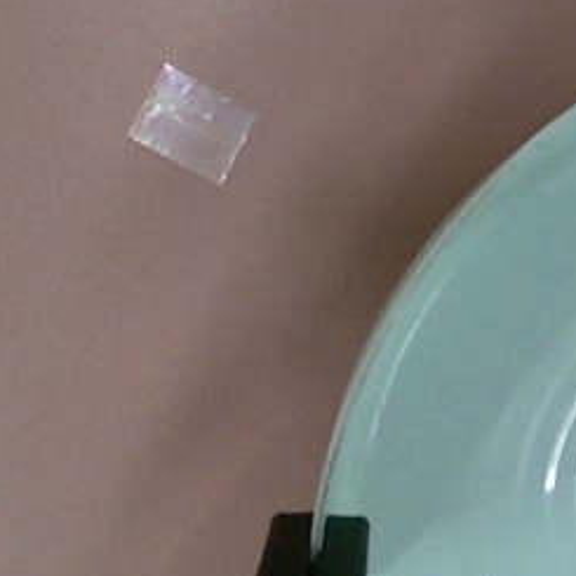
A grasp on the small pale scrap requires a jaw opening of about 2.9 cm.
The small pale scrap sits 25.3 cm from the camera.
